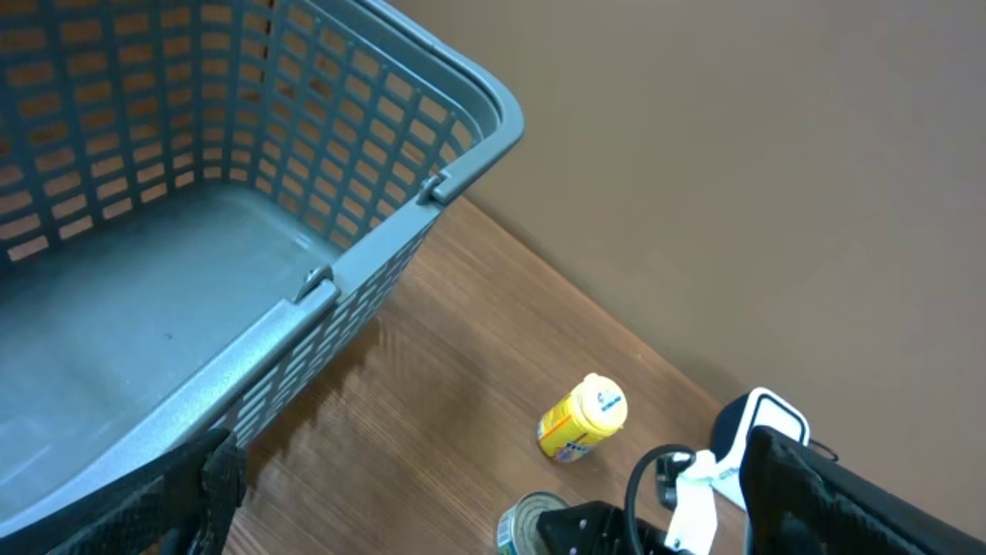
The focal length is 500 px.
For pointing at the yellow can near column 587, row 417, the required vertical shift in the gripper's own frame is down.
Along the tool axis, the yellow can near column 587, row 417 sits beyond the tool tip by 295 mm.
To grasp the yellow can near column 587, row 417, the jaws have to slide right.
